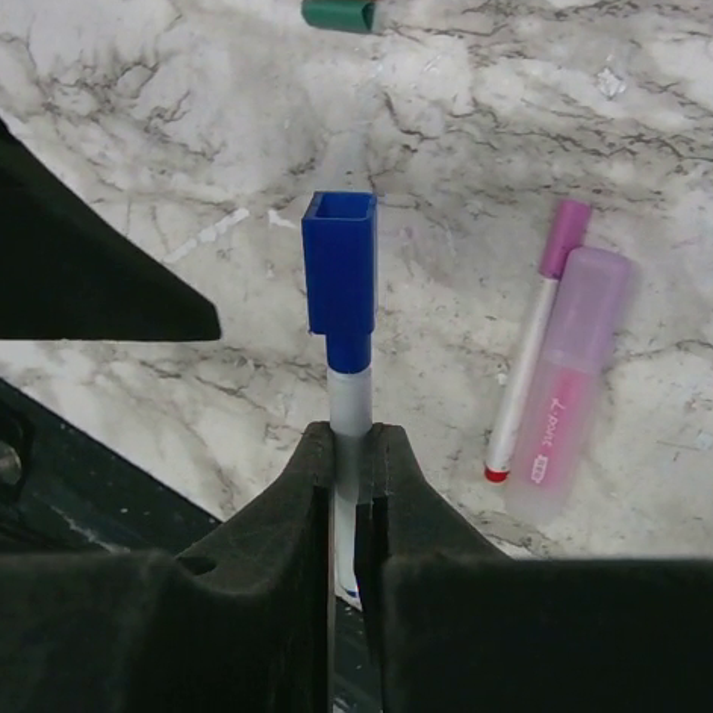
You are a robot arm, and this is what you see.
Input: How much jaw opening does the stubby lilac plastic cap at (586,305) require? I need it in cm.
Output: 2.4 cm
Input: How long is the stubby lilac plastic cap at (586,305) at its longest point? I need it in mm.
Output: 45 mm
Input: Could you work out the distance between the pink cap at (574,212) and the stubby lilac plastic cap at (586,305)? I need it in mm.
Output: 36 mm
